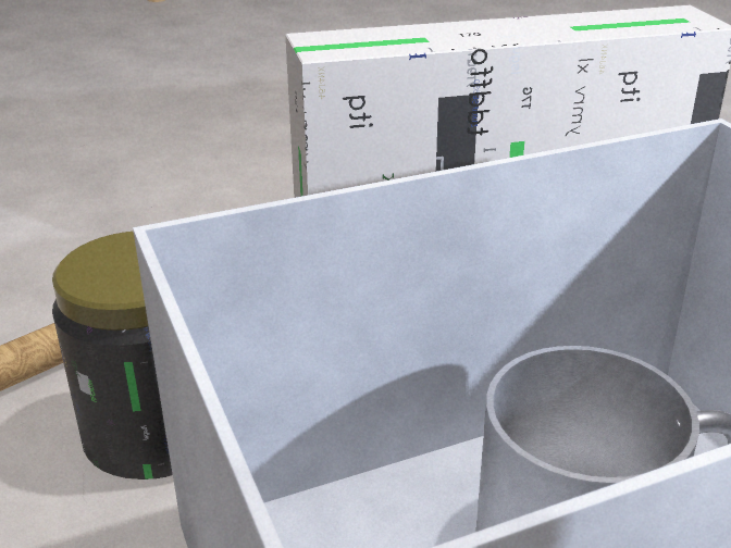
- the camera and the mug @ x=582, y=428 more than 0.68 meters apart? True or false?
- false
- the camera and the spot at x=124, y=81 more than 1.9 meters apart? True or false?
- false
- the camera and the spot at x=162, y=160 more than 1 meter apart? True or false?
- false
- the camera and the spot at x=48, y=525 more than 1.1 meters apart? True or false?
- false
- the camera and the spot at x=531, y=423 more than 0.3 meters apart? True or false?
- true
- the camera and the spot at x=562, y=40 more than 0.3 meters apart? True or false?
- true
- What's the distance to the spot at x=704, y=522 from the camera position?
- Looks like 0.265 meters.
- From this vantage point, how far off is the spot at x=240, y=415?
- It's roughly 0.434 meters from the lens.
